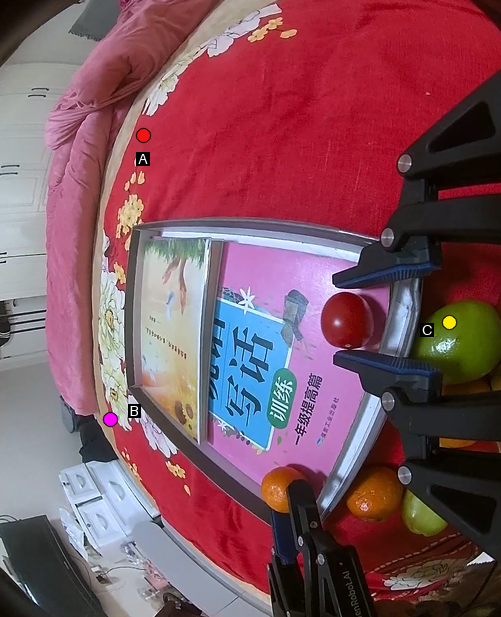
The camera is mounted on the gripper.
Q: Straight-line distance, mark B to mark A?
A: I get 23.0 in.
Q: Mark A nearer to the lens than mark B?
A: Yes
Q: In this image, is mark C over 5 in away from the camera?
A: No
